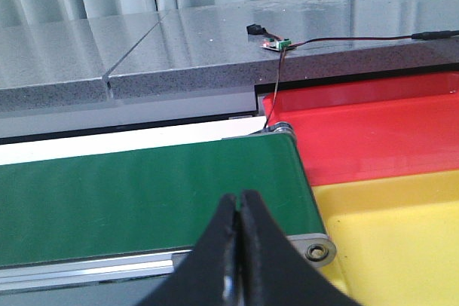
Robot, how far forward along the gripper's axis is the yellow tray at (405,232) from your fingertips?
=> Approx. 18.7 cm.
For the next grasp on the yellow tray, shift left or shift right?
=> Right.
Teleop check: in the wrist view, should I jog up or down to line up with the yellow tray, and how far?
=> 14.5 cm down.
